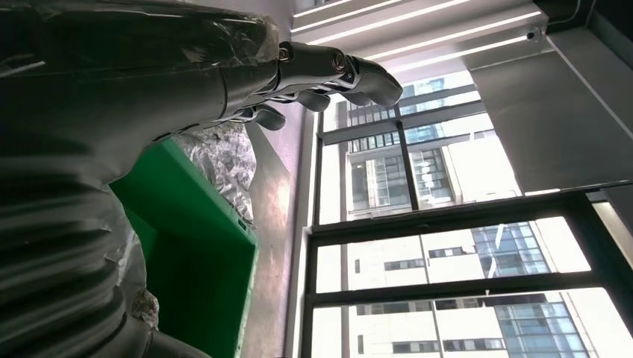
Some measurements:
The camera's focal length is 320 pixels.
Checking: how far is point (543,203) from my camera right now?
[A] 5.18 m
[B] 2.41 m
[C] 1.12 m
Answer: [B] 2.41 m
